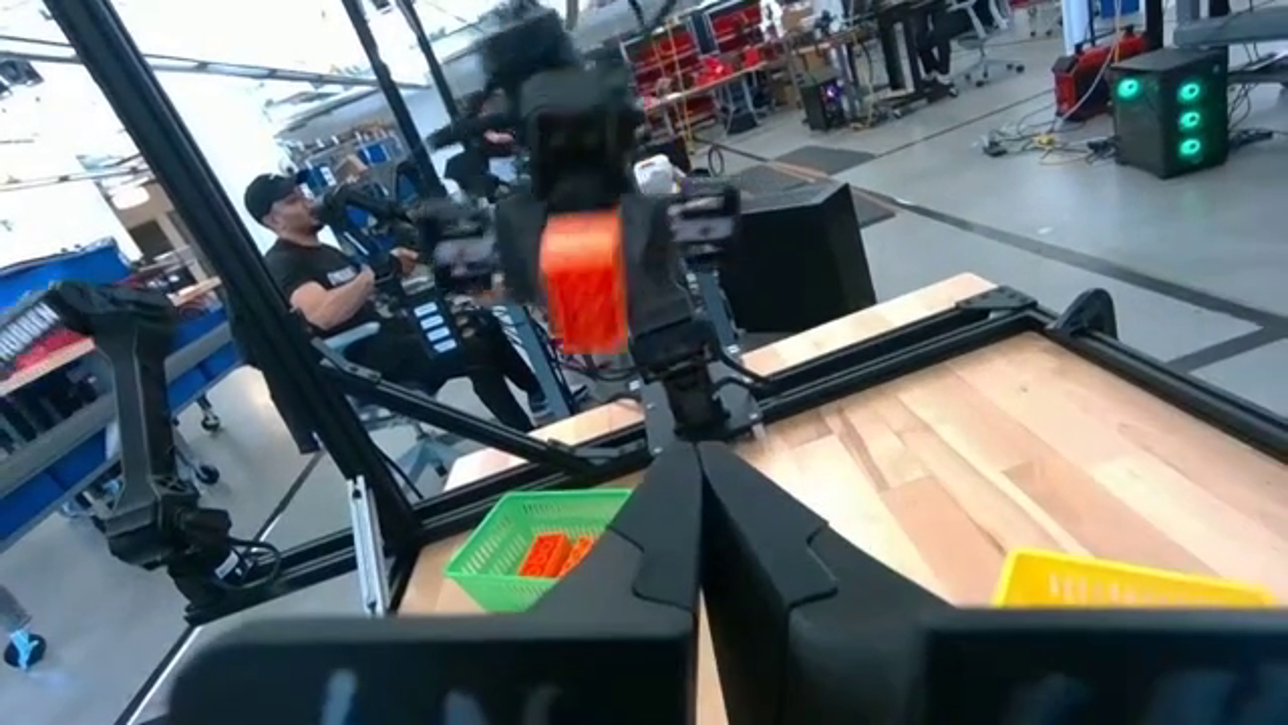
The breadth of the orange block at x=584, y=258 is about 1.5 inches.
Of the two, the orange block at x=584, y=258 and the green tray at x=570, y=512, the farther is the green tray.
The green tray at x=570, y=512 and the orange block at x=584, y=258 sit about 14.2 inches from each other.
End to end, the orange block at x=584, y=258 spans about 2.7 inches.
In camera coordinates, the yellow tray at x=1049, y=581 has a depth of 14.4 inches.
